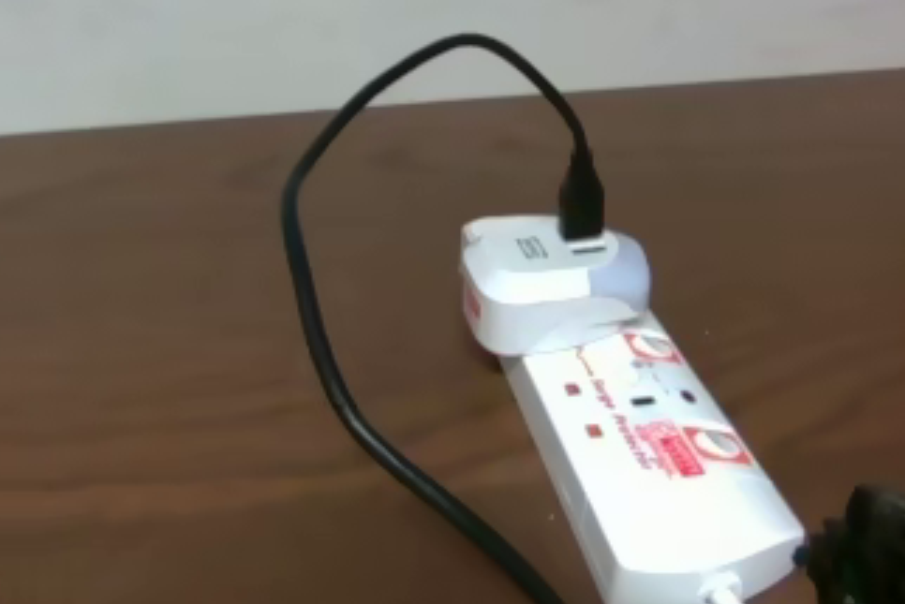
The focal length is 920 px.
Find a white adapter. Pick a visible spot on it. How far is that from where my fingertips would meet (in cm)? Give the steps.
Where the fingertips would meet: pixel (349, 585), depth: about 9.5 cm
White adapter: pixel (557, 287), depth: about 34.4 cm
Ahead = object depth - fingertip depth = 34.4 - 9.5 = 24.9 cm
Right of the fingertips: about 7.8 cm
Down from the fingertips: about -2.1 cm
Total distance = sqrt(ahead^2 + right^2 + down^2) = sqrt(24.9^2 + 7.8^2 + (-2.1)^2) = 26.2 cm
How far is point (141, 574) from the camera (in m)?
0.30
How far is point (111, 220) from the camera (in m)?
0.51
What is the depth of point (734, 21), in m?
0.63
